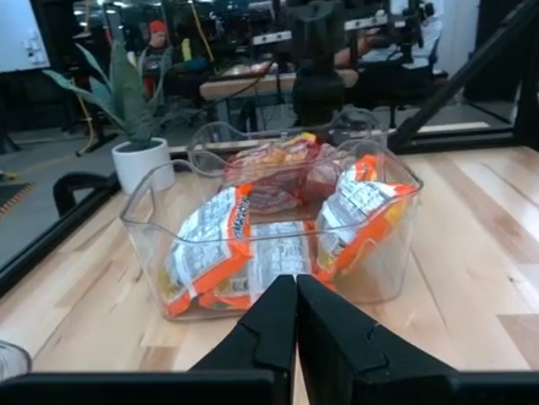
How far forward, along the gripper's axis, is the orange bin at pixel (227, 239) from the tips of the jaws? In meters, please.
0.235

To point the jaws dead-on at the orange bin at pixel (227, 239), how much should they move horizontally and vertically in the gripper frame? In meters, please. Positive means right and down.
[-0.037, 0.080]

